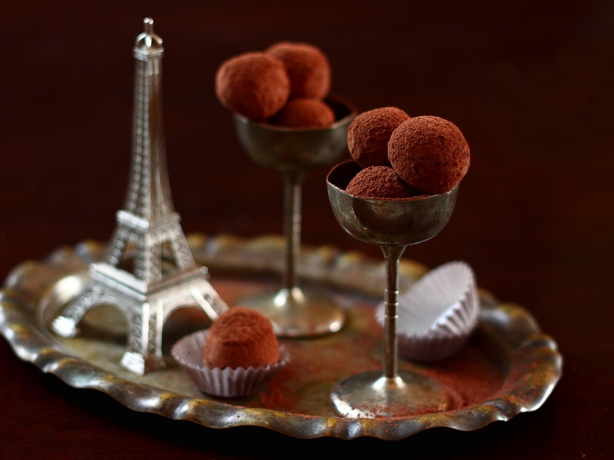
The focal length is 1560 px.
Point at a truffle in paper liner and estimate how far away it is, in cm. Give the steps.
Pixel: (222, 375)
Edge pixels: (170, 352), (268, 380)
Size in pixels = √((268 − 170)² + (380 − 352)²) = 102 px
Real size ≈ 3.6 cm
Distance = focal length × real size ÷ size in pixels = 1560 × 3.6 ÷ 102 = 55.1 cm
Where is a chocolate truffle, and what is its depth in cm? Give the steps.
Pixel: (429, 154)
Edge pixels: (393, 132), (464, 176)
Size in pixels = √((464 − 393)² + (176 − 132)²) = 84 px
Real size ≈ 2.7 cm
Distance = focal length × real size ÷ size in pixels = 1560 × 2.7 ÷ 84 = 50.1 cm
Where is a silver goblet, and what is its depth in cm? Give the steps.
Pixel: (393, 243)
Edge pixels: (355, 163), (391, 415)
Size in pixels = √((391 − 355)² + (415 − 163)²) = 255 px
Real size ≈ 8.7 cm
Distance = focal length × real size ÷ size in pixels = 1560 × 8.7 ÷ 255 = 53.2 cm
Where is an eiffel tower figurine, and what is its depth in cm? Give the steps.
Pixel: (148, 235)
Edge pixels: (139, 374), (151, 20)
Size in pixels = √((151 − 139)² + (374 − 20)²) = 354 px
Real size ≈ 13.8 cm
Distance = focal length × real size ÷ size in pixels = 1560 × 13.8 ÷ 354 = 60.8 cm
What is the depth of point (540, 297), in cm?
64.0
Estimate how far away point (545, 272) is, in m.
0.664
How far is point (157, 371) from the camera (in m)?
0.581
